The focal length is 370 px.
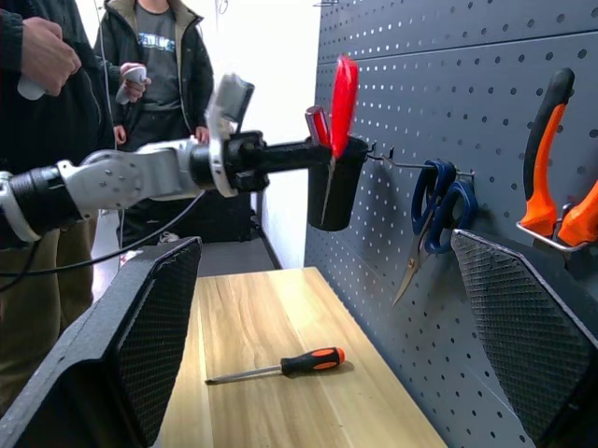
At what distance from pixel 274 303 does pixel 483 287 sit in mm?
551

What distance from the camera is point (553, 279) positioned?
7.0 centimetres

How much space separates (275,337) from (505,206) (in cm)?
36.1

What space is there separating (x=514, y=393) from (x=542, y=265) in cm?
2.8

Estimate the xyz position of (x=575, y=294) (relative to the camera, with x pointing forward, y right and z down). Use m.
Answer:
(0.066, 0.051, 0.013)

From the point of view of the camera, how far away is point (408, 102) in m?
0.410

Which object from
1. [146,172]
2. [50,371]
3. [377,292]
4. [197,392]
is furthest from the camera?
[377,292]

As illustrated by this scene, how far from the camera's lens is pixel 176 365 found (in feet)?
0.265

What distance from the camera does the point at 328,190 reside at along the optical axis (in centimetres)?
45.3

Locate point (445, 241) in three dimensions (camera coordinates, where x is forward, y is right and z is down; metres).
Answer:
(0.339, 0.138, 0.018)

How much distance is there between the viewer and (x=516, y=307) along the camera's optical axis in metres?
0.076

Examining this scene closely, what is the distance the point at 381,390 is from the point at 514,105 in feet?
1.134

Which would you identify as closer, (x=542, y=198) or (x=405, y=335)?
(x=542, y=198)

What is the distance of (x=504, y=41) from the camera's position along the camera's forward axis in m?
0.286

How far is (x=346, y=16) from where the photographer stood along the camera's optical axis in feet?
1.805

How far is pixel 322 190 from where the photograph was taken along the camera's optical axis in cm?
45.7

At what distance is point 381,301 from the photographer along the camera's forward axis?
0.510m

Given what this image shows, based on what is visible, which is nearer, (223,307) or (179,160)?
(179,160)

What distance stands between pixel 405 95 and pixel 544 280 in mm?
385

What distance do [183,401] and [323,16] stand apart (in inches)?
25.01

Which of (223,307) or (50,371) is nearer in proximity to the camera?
(50,371)

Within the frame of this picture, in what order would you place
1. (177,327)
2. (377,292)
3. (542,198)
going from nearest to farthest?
(177,327) → (542,198) → (377,292)

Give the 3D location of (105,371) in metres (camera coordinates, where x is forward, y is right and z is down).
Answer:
(0.057, -0.030, 0.023)
